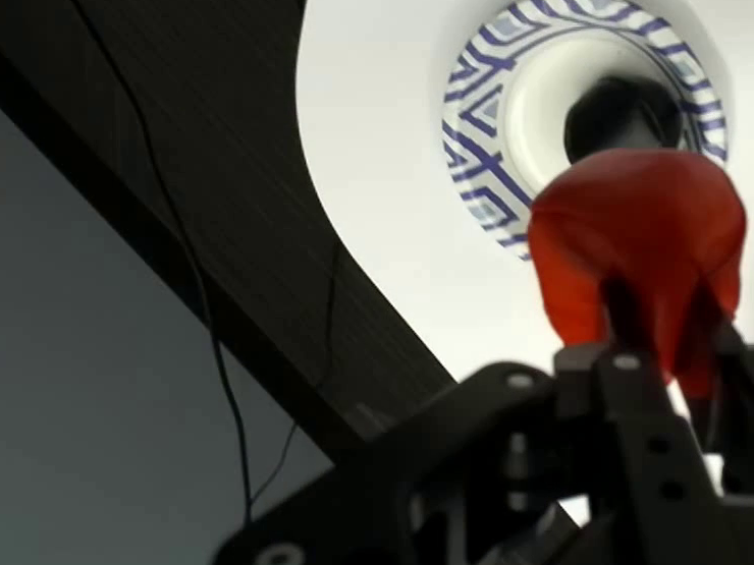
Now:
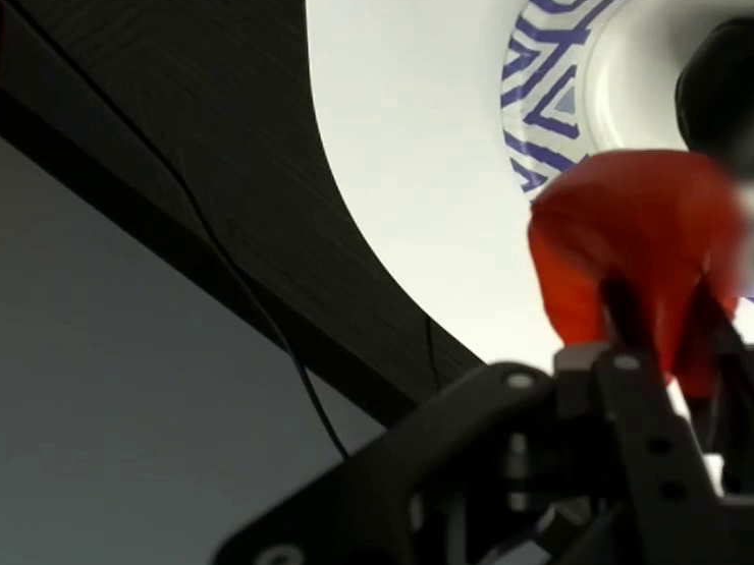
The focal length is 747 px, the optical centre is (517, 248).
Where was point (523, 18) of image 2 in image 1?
[471, 44]
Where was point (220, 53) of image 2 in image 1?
[181, 5]
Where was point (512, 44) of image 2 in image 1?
[460, 59]
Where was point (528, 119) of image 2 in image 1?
[462, 115]
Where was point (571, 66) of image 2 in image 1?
[499, 84]
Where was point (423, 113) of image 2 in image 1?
[382, 97]
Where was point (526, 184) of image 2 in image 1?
[450, 163]
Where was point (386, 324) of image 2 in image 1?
[290, 294]
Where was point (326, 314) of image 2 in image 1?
[232, 274]
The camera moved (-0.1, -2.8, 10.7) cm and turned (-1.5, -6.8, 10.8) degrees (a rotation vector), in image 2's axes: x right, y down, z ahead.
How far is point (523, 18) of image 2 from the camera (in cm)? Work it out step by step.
Match in image 1: (471, 44)
Lens distortion: small
Without the rotation = (471, 44) rotated by (1.5, 6.8, -10.8) degrees = (520, 28)
Parallax in y = 28 − 18 = 10 px
Pixels from centre = 28 − 248 = -220 px
Depth = (focal length × move down − pixels from centre × move ahead) / parallax = (747 × (-2.8) − (-220) × 10.7) / 10 = (-2091.6 − (-2354)) / 10 = 262.4 / 10 = 26.2 cm
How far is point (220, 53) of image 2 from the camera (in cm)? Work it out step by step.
Match in image 1: (181, 5)
Lens distortion: small
Without the rotation = (181, 5) rotated by (1.5, 6.8, -10.8) degrees = (241, 52)
Parallax in x = 241 − 220 = 21 px
Pixels from centre = 241 − 517 = -276 px
Depth = (focal length × move right − pixels from centre × move ahead) / parallax = (747 × (-0.1) − (-276) × 10.7) / 21 = (-74.7 − (-2953.2)) / 21 = 2878.5 / 21 = 137.1 cm
